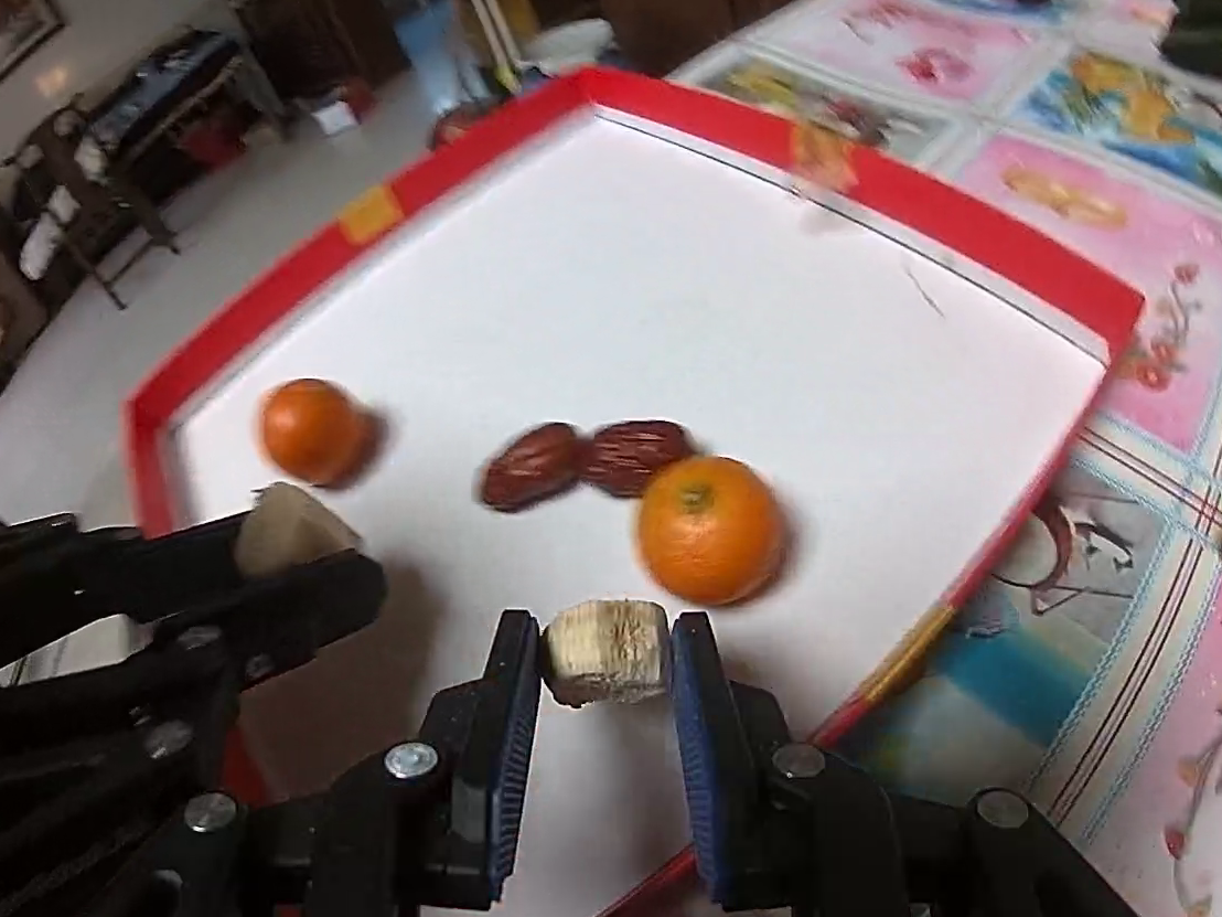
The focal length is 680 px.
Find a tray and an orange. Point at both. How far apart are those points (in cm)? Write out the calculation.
Tray: pixel (614, 248), depth: about 23.3 cm
Orange: pixel (707, 518), depth: about 13.3 cm
Gap across the image: about 8.7 cm
Depth gap = 23.3 - 13.3 = 10.0 cm
Total distance = sqrt(gap across the image^2 + depth gap^2) = sqrt(8.7^2 + 10.0^2) = 13.3 cm
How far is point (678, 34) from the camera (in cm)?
135.1
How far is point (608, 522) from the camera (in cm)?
16.9
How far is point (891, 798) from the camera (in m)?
0.07
